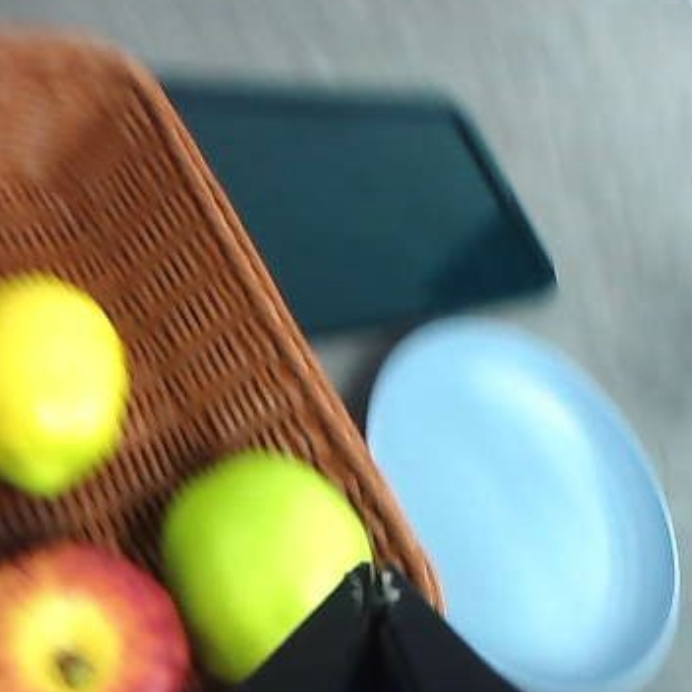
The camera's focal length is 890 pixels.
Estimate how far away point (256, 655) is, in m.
0.279
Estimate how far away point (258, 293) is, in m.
0.358
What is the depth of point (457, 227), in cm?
54.9
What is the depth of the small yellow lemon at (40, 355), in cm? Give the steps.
True size ≈ 7.8 cm
Edges: (40, 274), (40, 496)
Size in pixels = 496 - 274 = 222 px
Distance from the camera = focal length * true size / size in pixels = 890 * 7.8 / 222 = 31.3 cm
